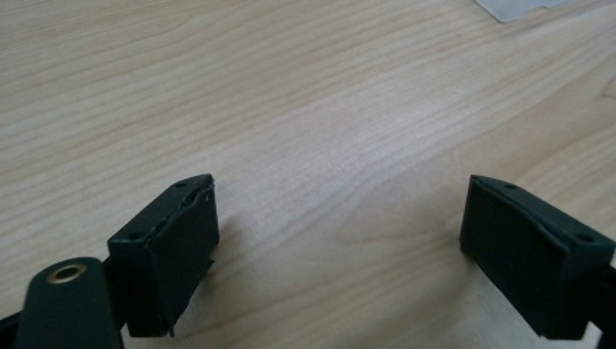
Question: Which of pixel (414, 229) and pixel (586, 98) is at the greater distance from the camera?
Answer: pixel (586, 98)

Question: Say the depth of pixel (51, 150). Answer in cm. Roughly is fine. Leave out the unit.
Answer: 12

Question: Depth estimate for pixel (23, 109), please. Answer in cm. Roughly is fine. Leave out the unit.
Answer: 13

